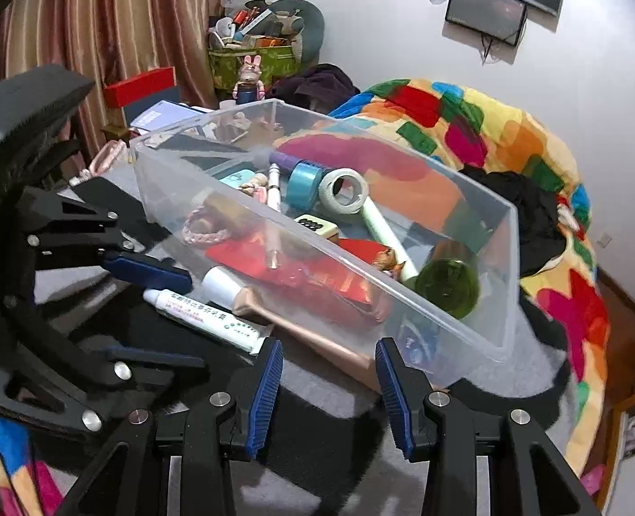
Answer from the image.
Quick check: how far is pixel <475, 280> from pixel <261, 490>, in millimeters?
roughly 159 mm
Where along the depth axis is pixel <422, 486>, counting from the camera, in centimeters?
Estimated at 10.3 cm.
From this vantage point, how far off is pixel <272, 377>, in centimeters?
About 9.5 cm.
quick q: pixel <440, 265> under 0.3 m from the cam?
Yes
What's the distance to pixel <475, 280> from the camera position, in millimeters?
144 mm.
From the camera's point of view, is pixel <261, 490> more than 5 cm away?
Yes
